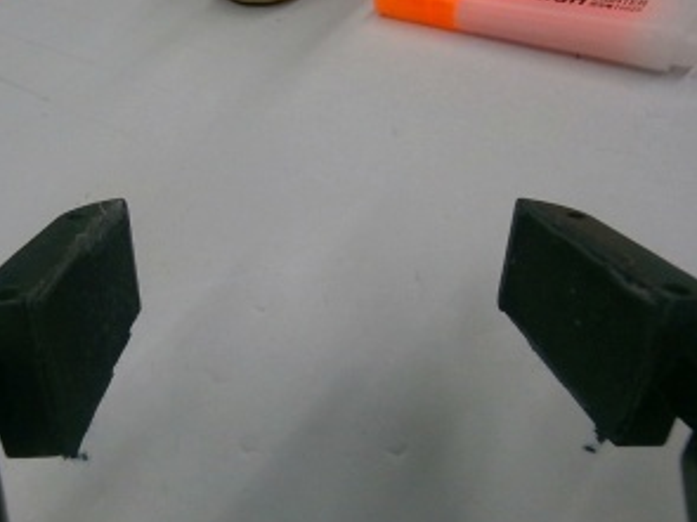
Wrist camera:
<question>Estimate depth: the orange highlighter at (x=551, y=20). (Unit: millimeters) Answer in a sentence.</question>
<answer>The distance between the lens and the orange highlighter at (x=551, y=20) is 183 millimeters.</answer>
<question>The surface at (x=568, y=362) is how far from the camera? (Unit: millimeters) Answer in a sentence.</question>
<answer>The estimated depth of the surface at (x=568, y=362) from the camera is 92 millimeters.</answer>
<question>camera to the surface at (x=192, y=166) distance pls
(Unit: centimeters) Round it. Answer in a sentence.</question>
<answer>The depth of the surface at (x=192, y=166) is 19 centimeters.</answer>
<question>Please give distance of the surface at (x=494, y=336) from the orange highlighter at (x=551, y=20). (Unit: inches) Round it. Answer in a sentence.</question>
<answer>A string stretched from the surface at (x=494, y=336) to the orange highlighter at (x=551, y=20) would measure 5 inches.</answer>
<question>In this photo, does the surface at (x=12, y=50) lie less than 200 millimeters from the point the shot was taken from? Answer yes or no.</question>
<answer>No</answer>
